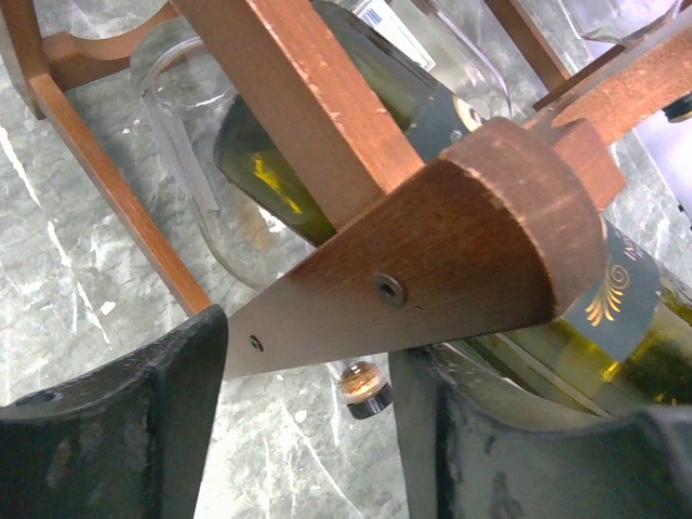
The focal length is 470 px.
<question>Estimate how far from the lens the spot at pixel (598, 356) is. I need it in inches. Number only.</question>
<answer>6</answer>
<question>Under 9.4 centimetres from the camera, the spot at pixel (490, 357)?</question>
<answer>no</answer>
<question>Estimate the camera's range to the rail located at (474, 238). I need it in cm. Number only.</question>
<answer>7</answer>
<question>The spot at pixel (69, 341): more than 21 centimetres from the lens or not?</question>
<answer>yes</answer>
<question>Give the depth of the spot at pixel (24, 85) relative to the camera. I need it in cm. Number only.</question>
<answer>26</answer>
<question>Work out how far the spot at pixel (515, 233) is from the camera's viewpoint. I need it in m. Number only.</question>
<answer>0.06</answer>
